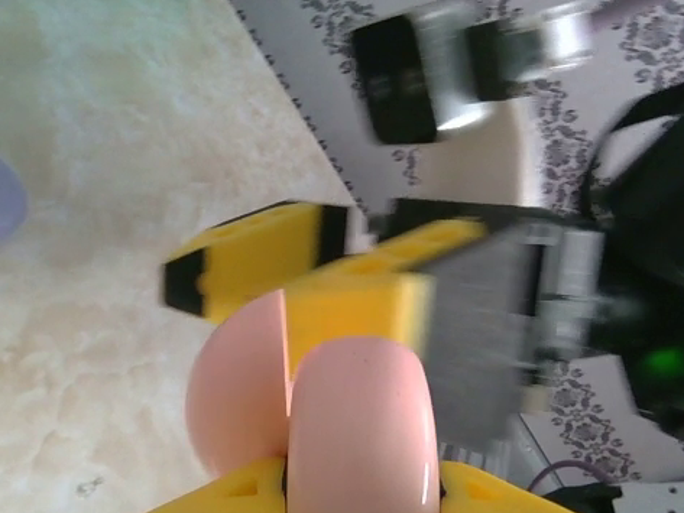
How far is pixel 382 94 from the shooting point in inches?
7.72

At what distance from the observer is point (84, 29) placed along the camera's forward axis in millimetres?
406

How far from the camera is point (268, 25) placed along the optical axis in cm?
68.6

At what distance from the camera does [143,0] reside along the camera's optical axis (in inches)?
18.93

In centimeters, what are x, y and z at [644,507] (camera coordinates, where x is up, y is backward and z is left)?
(-18.3, -39.5, -22.0)

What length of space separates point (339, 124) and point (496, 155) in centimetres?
53.0

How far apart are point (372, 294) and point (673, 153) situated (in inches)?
5.63

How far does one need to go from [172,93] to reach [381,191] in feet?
1.044

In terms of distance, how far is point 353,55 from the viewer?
200 mm

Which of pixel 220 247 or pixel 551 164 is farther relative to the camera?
pixel 551 164

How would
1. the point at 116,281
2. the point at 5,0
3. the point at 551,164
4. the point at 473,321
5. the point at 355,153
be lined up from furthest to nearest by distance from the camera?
1. the point at 355,153
2. the point at 551,164
3. the point at 5,0
4. the point at 116,281
5. the point at 473,321

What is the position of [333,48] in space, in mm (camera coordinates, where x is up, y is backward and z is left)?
(240, -672, 10)

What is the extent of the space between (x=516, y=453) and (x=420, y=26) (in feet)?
2.109

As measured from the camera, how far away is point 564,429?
74.7cm

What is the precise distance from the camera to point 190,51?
1.651 ft

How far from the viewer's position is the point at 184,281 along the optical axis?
183 millimetres

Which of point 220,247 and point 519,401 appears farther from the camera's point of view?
point 220,247
